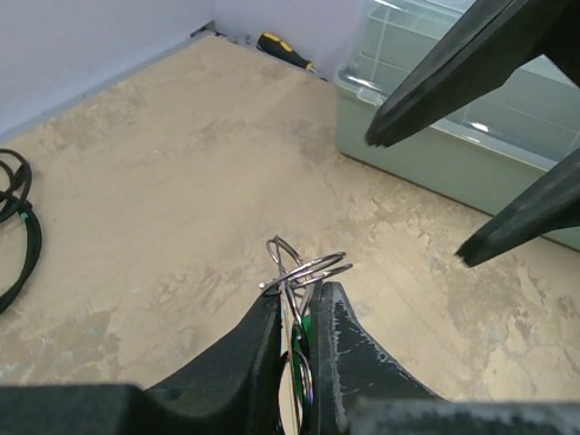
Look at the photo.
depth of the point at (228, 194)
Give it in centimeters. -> ~59.3 centimeters
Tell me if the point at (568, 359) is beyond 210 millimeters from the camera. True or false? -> True
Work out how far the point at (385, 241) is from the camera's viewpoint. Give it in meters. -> ~0.560 meters
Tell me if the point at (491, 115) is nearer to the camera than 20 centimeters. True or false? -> False
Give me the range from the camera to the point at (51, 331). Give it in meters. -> ~0.456 meters
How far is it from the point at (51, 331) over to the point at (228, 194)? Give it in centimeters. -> ~22.9 centimeters
